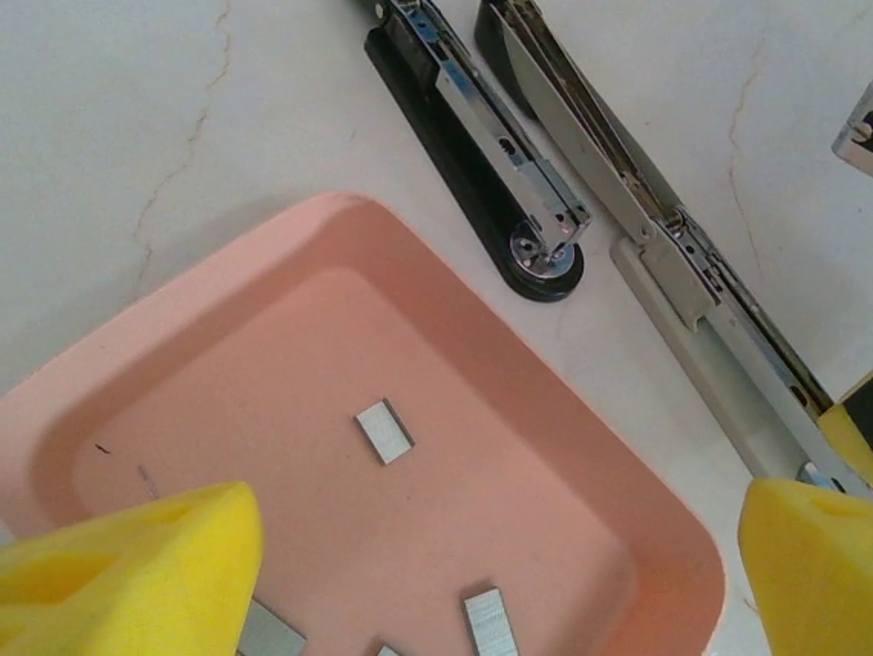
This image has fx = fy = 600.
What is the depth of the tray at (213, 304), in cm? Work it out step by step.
Actual span ~ 19.4 cm
Edge pixels: (99, 328), (725, 589)
Span in the image = sqrt((725 - 99)**2 + (589 - 328)**2) = 678 px
Distance from the camera = focal length * actual span / span in the image = 600 * 19.4 / 678 = 17.2 cm
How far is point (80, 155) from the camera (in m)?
0.225
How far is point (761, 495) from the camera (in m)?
0.087
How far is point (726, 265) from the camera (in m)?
0.248
